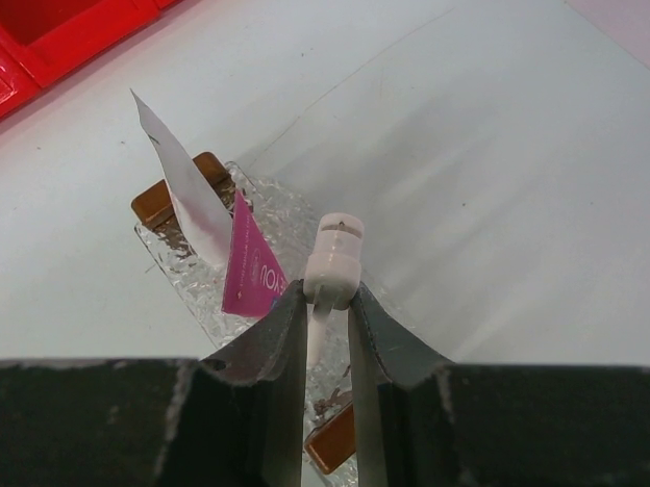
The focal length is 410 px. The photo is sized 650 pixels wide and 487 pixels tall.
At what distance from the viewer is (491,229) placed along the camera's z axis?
1.066ft

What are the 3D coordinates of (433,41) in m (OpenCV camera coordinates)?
(0.103, -0.192, 0.381)

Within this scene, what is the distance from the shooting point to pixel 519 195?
1.095 ft

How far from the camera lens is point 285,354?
0.08m

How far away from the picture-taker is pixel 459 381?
3.4cm

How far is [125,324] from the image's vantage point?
0.999 feet

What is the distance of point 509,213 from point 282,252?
0.639 feet

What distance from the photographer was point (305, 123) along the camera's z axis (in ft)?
1.17

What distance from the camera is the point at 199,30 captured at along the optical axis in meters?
0.39

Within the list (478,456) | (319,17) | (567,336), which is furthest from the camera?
(319,17)

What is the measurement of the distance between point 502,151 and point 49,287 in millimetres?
383

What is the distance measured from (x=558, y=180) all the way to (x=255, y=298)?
29.4 cm

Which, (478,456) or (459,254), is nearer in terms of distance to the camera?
(478,456)

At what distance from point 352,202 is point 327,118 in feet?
0.27

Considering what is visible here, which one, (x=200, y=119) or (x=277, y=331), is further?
(x=200, y=119)

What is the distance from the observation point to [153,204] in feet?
0.80

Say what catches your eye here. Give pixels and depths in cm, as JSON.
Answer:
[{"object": "thin white toothbrush", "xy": [335, 257], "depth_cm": 12.5}, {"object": "pink tube", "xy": [254, 267], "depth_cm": 16.4}, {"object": "white tube", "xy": [186, 189], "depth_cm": 16.6}]

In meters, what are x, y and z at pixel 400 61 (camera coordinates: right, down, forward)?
(0.070, -0.168, 0.374)
